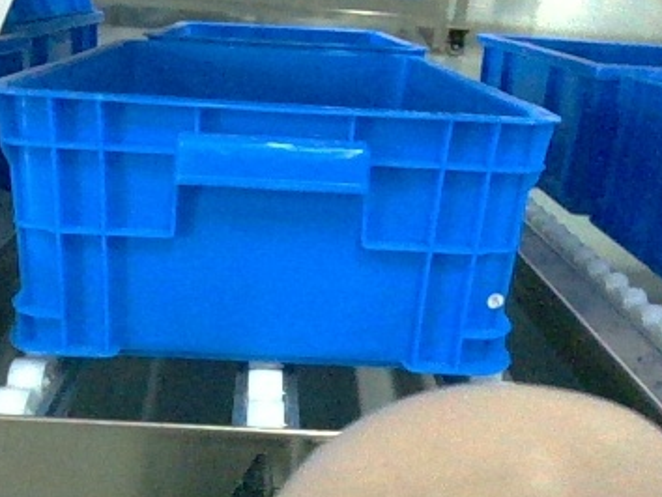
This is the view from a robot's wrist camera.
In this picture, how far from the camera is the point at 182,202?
0.418m
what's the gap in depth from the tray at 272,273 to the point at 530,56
0.580m
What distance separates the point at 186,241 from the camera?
0.427m
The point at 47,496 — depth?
0.363m
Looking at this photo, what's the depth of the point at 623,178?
0.791m
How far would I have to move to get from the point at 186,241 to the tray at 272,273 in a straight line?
0.053m
